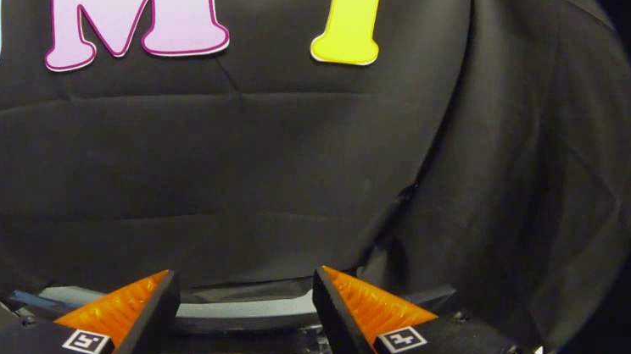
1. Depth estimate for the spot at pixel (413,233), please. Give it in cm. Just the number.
81.3
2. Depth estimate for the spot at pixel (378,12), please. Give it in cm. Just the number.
46.0
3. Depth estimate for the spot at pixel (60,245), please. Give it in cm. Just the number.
51.4
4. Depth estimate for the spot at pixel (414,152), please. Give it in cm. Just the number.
72.0
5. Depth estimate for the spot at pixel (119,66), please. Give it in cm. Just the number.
35.3
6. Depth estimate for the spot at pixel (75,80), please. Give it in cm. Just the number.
32.8
